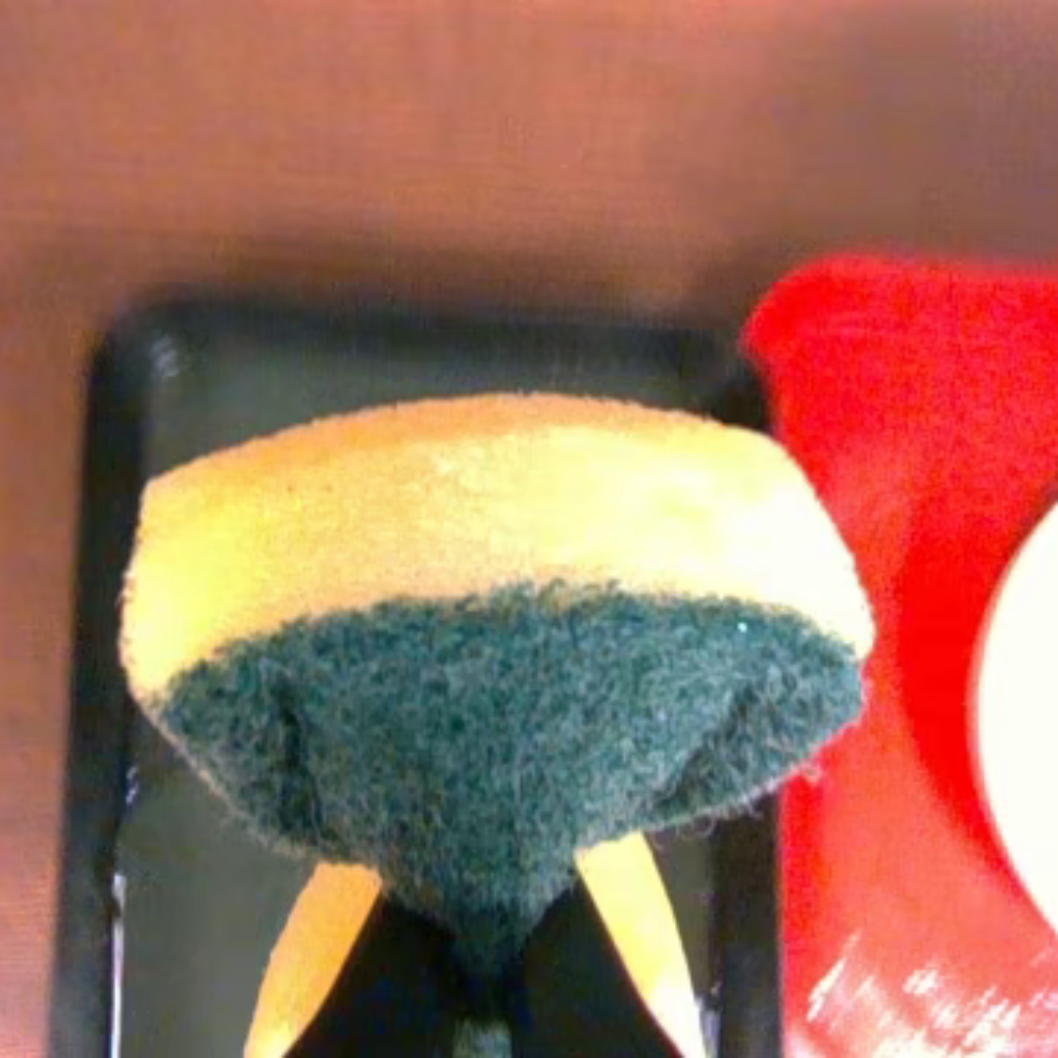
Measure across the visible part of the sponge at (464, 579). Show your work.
Physical span: about 4.1 cm
Edge pixels: (351, 415), (636, 829)
Span in the image = sqrt((636 - 351)^2 + (829 - 415)^2) = 503 px
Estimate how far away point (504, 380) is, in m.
0.299
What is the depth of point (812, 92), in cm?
33.1
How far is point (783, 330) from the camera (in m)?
0.310
